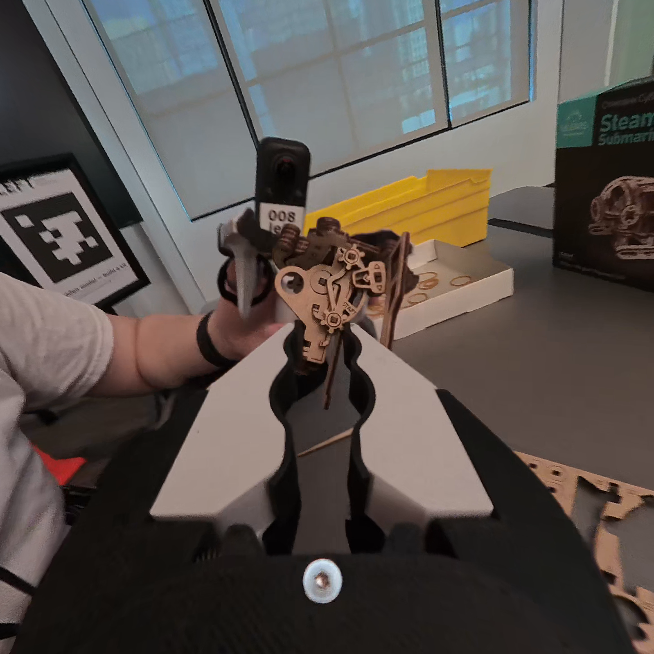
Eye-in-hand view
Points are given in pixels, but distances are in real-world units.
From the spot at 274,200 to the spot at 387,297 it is 19.5 centimetres.
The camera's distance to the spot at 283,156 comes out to 28.3 centimetres.
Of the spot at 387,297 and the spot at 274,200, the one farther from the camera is the spot at 274,200.
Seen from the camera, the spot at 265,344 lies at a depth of 11.4 centimetres.
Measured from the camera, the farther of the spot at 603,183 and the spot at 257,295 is the spot at 603,183.
